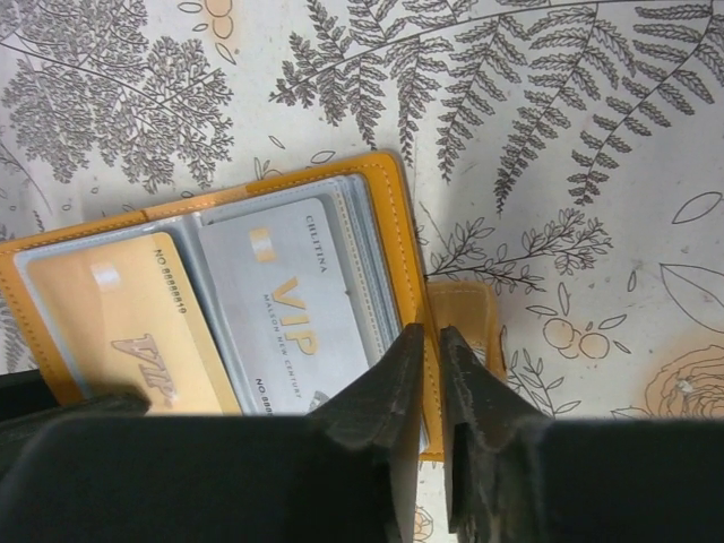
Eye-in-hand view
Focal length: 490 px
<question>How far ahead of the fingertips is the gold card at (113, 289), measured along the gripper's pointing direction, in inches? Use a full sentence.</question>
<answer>Projected onto the approach axis, the distance from the fingertips to the gold card at (113, 289) comes to 1.0 in.</answer>
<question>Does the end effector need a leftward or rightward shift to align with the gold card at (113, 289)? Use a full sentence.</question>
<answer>Relative to the end effector, the gold card at (113, 289) falls on the left.</answer>
